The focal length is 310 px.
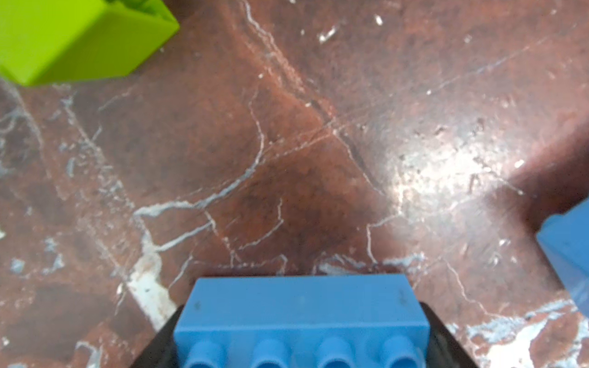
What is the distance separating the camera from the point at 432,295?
0.102 m

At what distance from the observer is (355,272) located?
0.099 metres

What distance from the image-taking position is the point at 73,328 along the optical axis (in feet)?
0.350

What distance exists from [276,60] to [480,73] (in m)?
0.054

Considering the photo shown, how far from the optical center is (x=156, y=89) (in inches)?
3.16

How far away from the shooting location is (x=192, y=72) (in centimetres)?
7.9

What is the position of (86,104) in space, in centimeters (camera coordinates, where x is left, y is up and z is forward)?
(5.5, 2.0, 8.2)

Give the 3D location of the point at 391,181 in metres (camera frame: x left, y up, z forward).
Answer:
(-0.028, 0.001, 0.089)

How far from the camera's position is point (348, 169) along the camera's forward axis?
0.088 metres

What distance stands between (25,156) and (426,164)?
0.111 meters

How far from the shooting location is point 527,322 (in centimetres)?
10.6

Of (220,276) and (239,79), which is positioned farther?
(220,276)

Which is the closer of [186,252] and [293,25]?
[293,25]

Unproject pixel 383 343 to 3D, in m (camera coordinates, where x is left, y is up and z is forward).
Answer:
(-0.022, -0.036, 0.081)

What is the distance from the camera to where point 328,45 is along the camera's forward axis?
76 mm

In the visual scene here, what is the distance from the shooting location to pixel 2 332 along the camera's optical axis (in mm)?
107

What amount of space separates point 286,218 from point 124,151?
1.90 inches

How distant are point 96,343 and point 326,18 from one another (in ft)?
0.387

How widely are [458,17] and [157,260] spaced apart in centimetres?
10.5

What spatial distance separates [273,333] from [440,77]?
74mm
